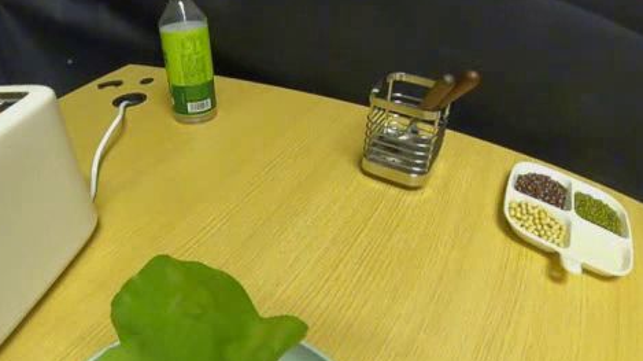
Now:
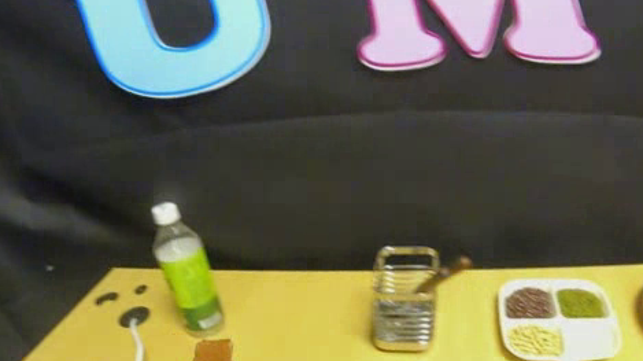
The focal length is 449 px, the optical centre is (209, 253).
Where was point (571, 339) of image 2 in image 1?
[578, 238]
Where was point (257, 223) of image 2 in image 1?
[277, 40]
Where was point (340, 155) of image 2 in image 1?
out of view
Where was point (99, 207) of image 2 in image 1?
[130, 7]
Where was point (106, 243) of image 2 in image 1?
[128, 41]
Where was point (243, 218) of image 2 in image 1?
[264, 34]
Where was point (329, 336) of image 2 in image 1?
[315, 150]
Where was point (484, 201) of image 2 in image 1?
[520, 75]
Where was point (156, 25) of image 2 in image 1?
out of view
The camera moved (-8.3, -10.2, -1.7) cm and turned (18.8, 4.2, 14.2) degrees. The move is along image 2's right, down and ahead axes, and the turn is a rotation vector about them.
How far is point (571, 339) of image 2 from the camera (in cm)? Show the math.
In image 1: (578, 238)
Lens distortion: too large to triangulate
Depth ≈ 36.5 cm
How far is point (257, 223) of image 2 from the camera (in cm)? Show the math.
In image 1: (277, 40)
Lens distortion: too large to triangulate
Depth ≈ 71.0 cm
